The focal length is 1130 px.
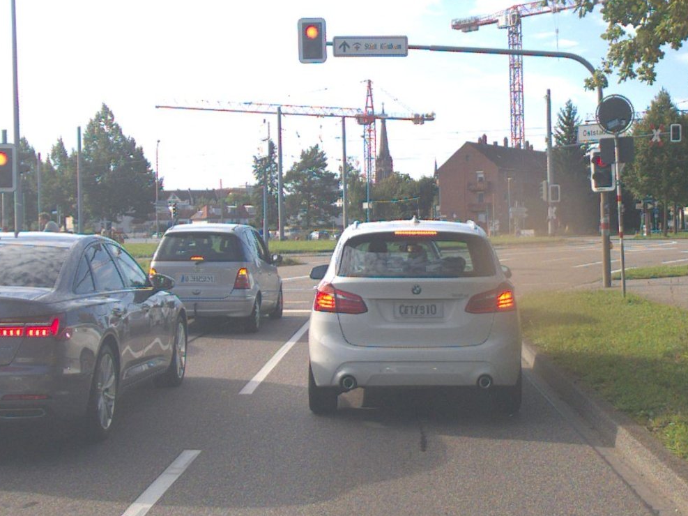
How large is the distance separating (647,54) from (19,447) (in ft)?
26.4

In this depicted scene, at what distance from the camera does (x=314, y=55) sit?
2615cm

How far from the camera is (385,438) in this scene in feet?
27.6

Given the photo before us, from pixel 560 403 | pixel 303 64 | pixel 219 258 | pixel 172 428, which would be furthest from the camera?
pixel 303 64

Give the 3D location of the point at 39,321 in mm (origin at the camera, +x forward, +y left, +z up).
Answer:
(7443, 1967, -390)

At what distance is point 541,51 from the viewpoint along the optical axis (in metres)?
26.5

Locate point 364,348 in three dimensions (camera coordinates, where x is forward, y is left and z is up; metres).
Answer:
(8.84, -0.16, -0.68)

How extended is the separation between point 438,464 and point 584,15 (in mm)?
4707

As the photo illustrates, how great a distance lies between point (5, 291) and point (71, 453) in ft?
3.60

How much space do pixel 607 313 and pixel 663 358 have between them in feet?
18.8

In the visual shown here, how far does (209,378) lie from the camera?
1175cm

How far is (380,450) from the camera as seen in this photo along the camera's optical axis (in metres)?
7.92

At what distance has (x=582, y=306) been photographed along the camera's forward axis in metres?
17.7

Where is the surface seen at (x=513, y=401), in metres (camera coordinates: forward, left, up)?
(9.10, -1.38, -1.11)

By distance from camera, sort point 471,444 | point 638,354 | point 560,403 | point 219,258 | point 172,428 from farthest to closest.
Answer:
point 219,258
point 638,354
point 560,403
point 172,428
point 471,444

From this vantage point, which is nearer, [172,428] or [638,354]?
[172,428]

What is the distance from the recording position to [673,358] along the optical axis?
35.7 feet

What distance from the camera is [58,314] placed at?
25.0 feet

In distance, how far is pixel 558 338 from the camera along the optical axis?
1350cm

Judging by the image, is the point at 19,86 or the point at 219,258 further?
the point at 19,86

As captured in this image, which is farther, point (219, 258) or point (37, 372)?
point (219, 258)

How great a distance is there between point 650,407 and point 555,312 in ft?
28.2

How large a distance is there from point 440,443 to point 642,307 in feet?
33.4
